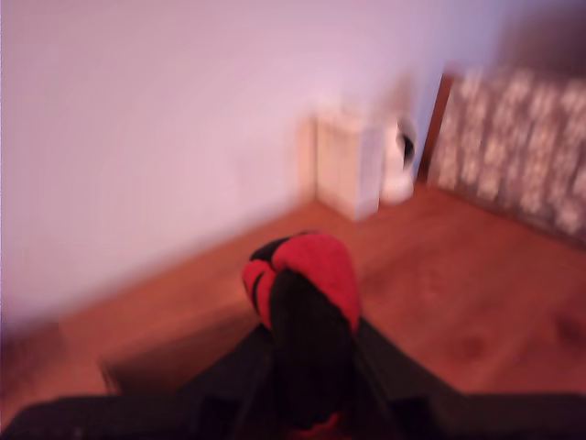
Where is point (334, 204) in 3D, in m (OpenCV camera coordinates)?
(0.064, -0.031, 0.673)

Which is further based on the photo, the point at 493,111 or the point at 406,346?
the point at 493,111

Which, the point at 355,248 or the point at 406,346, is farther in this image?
the point at 355,248

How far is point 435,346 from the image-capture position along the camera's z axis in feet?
1.461

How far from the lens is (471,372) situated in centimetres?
41.7

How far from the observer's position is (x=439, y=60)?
2.373 ft

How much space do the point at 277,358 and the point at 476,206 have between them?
2.122 feet

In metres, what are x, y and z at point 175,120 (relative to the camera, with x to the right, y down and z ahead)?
(-0.139, -0.119, 0.478)

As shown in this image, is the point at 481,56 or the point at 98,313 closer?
the point at 98,313

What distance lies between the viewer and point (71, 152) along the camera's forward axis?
42.5 cm

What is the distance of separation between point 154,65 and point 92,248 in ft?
0.733

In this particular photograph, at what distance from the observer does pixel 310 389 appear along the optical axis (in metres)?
0.091

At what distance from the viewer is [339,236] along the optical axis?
0.616 metres

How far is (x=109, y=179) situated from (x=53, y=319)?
188mm

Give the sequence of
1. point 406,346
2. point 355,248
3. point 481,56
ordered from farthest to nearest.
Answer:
point 481,56, point 355,248, point 406,346

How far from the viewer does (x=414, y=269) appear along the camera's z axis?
0.549 m

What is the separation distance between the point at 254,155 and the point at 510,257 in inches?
14.81

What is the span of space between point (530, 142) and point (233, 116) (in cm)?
42.8

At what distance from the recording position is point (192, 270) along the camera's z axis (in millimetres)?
564

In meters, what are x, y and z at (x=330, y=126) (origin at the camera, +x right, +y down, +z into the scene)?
(0.050, -0.141, 0.601)

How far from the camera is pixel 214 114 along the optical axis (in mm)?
505

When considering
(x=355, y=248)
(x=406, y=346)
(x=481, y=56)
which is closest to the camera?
(x=406, y=346)

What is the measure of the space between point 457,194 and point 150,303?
51.8cm
